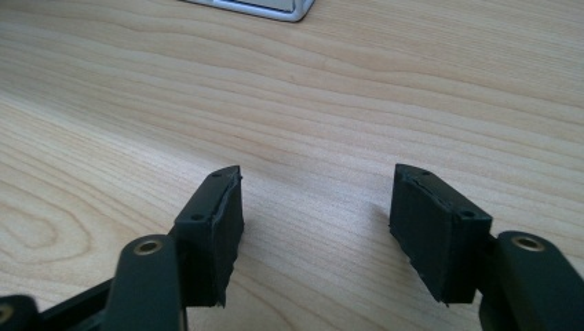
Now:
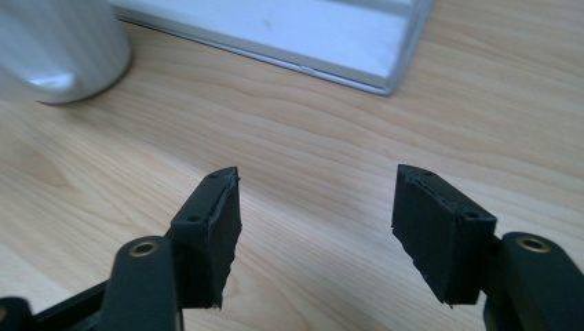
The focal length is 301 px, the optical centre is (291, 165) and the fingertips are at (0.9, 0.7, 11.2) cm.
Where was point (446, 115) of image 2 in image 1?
[363, 37]
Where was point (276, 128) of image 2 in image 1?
[163, 62]
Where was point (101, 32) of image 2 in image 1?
out of view
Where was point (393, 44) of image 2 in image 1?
out of view
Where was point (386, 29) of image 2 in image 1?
out of view
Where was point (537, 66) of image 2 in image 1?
out of view
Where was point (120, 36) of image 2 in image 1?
out of view
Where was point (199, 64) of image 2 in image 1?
[75, 1]
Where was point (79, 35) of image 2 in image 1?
out of view
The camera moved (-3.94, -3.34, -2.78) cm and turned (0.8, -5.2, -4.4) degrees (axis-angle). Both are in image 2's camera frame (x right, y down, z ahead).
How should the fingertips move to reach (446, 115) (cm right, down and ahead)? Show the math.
In image 1: (363, 37)
Lens distortion: small
Without the rotation = (363, 37) rotated by (-0.8, 5.2, 4.4) degrees = (402, 46)
Shift in y = 46 - 115 = -69 px
Pixels from centre = 46 - 165 = -119 px
Depth = (focal length × move down - pixels from centre × move ahead) / shift = (301 × (-3.34) - (-119) × (-2.78)) / (-69) = (-1005.34 - 330.82) / (-69) = -1336.16 / (-69) = 19.4 cm
Right of the camera = (x - centre x) × depth / focal length = (446 - 291) × 19.4 / 301 = 10.0 cm
Down from the camera = (y - centre y) × depth / focal length = (115 - 165) × 19.4 / 301 = -3.2 cm
From the fingertips = (right, down, depth) - fingertips = (10.0, -3.2, 19.4) - (0.9, 0.7, 11.2) = (9.1, -3.9, 8.2) cm
Between the fingers? no
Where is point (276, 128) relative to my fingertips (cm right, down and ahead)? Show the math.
In image 1: (163, 62)
Lens distortion: small
Without the rotation = (163, 62) rotated by (-0.8, 5.2, 4.4) degrees = (202, 62)
Shift in x = 202 - 276 = -74 px
Pixels from centre = 202 - 291 = -89 px
Depth = (focal length × move right - pixels from centre × move ahead) / shift = (301 × (-3.94) - (-89) × (-2.78)) / (-74) = (-1185.94 - 247.42) / (-74) = -1433.36 / (-74) = 19.4 cm
Right of the camera = (x - centre x) × depth / focal length = (276 - 291) × 19.4 / 301 = -1.0 cm
Down from the camera = (y - centre y) × depth / focal length = (128 - 165) × 19.4 / 301 = -2.4 cm
From the fingertips = (right, down, depth) - fingertips = (-1.0, -2.4, 19.4) - (0.9, 0.7, 11.2) = (-1.9, -3.1, 8.2) cm
Between the fingers? no
